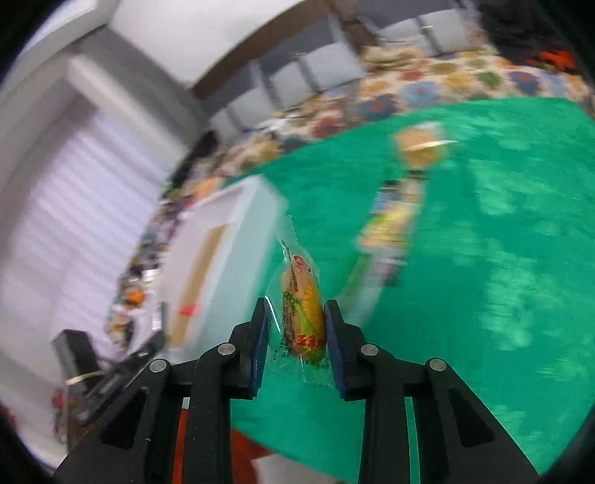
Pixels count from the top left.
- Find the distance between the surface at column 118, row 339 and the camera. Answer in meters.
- 0.900 meters.
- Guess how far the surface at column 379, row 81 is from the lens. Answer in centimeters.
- 78.1 centimeters.
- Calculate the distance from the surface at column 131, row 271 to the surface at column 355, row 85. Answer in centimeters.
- 168.1 centimeters.
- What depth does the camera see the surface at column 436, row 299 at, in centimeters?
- 24.2 centimeters.
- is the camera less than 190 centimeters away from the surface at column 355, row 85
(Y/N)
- Y.
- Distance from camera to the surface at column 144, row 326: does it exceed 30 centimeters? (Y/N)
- Y.
